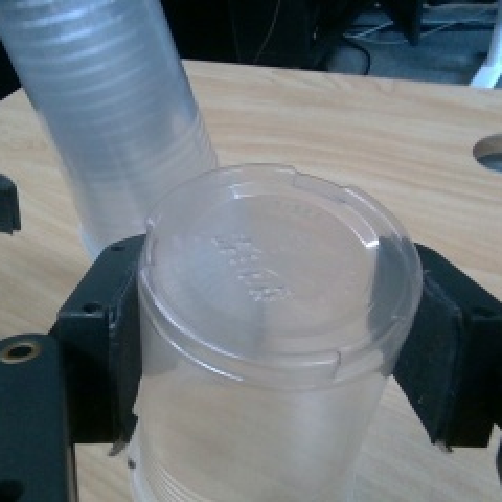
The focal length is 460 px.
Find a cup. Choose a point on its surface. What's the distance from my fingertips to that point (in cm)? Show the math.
Where the fingertips would meet: at (255, 277), depth ≈ 11.2 cm
Cup: at (279, 277), depth ≈ 8.5 cm
Ahead = object depth - fingertip depth = 8.5 - 11.2 = -2.7 cm
Right of the fingertips ≈ 0.2 cm
Down from the fingertips ≈ -0.2 cm
Total distance = sqrt(ahead^2 + right^2 + down^2) = sqrt((-2.7)^2 + 0.2^2 + (-0.2)^2) = 2.7 cm
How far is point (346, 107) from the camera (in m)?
0.395
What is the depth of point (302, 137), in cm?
37.9
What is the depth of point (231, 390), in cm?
7.7
